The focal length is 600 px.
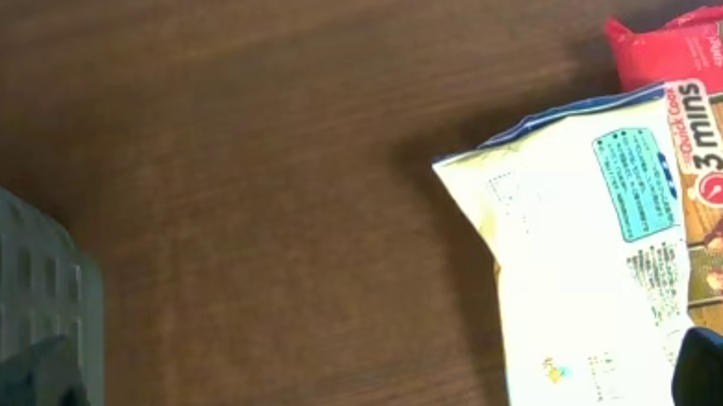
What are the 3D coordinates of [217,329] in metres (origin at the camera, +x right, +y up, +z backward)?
(-0.087, -0.076, -0.379)

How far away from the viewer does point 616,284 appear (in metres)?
0.309

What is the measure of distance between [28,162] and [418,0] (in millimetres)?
302

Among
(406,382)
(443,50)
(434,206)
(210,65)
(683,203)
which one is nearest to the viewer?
(683,203)

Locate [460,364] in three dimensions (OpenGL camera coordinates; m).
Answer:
(0.056, -0.091, -0.347)

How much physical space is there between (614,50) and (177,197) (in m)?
0.296

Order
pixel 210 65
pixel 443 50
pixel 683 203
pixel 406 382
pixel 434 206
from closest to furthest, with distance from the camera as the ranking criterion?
pixel 683 203, pixel 406 382, pixel 434 206, pixel 443 50, pixel 210 65

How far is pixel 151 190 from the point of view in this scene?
413mm

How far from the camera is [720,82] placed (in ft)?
1.056

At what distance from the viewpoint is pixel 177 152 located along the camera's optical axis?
1.370 ft

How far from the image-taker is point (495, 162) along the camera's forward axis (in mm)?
331

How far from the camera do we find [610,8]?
388mm

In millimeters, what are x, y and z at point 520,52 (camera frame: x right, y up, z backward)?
(106, 100, -391)

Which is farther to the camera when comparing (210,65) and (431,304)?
(210,65)

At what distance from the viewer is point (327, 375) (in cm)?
35.9

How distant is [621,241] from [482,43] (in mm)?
165

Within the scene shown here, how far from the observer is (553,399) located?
31.7cm

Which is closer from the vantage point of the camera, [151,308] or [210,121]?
[151,308]

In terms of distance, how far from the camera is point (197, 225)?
40.0 cm

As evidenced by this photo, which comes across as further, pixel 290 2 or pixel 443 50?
pixel 290 2

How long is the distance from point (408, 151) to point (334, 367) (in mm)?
140

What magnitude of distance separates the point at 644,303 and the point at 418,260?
0.416ft

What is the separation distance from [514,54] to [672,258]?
0.166m
